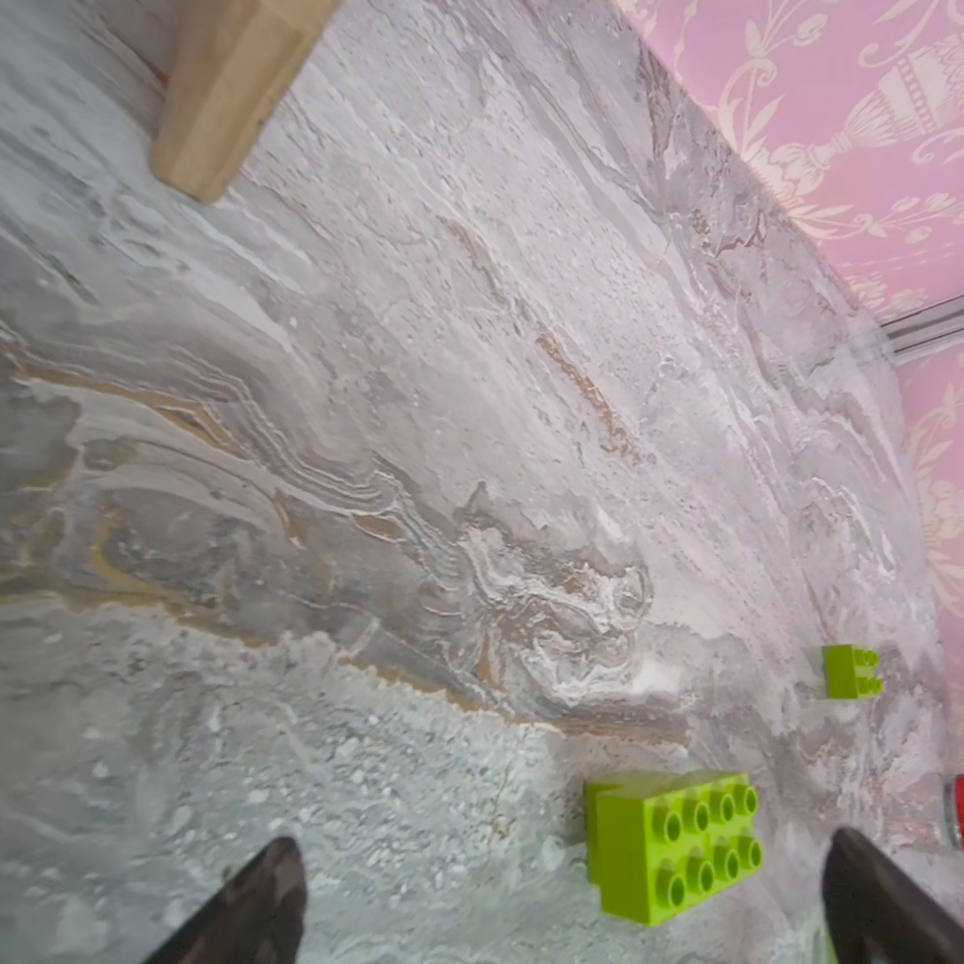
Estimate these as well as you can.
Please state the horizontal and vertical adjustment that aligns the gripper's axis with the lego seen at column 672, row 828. Right: 3.2 cm / down: 7.3 cm
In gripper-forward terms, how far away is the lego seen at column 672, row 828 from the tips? About 6.1 cm
